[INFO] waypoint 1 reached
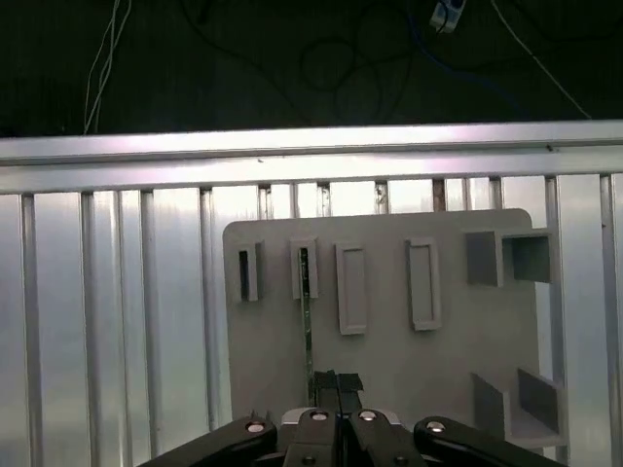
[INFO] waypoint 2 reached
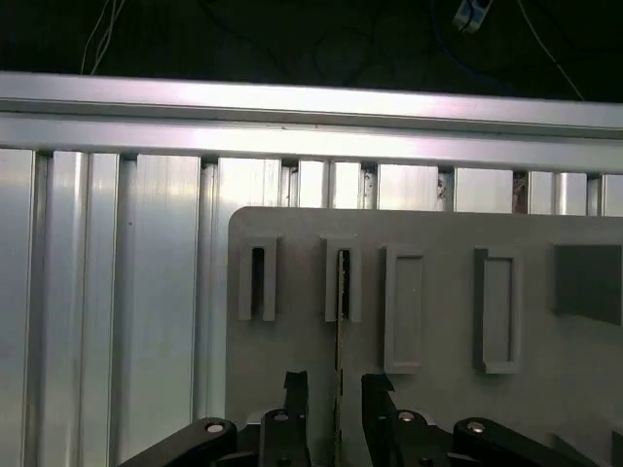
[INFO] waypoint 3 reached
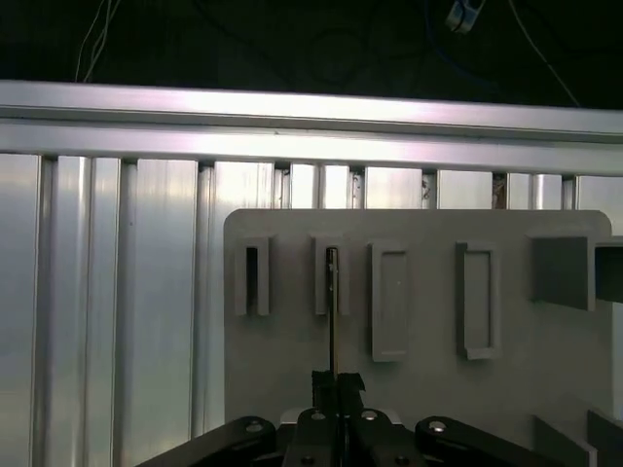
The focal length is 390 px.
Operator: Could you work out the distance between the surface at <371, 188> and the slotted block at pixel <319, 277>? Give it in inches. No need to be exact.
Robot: Best guess: 2 inches.
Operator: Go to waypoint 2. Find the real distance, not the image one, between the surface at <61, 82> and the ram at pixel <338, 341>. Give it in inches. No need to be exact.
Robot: About 7 inches, straight-line.
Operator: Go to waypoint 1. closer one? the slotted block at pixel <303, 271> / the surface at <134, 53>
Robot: Looks like the slotted block at pixel <303, 271>.
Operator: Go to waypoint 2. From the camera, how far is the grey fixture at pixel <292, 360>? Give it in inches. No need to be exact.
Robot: 7 inches from the camera.
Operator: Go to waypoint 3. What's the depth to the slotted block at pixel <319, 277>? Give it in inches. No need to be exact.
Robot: Depth: 7 inches.
